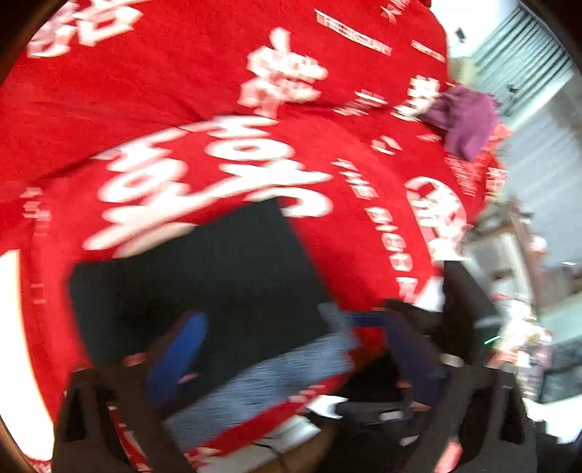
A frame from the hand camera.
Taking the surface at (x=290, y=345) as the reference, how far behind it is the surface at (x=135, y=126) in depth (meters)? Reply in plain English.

It's 0.079 m deeper.

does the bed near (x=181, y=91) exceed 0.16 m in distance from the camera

yes

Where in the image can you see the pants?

(x=204, y=276)

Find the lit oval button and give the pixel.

I don't see a lit oval button.

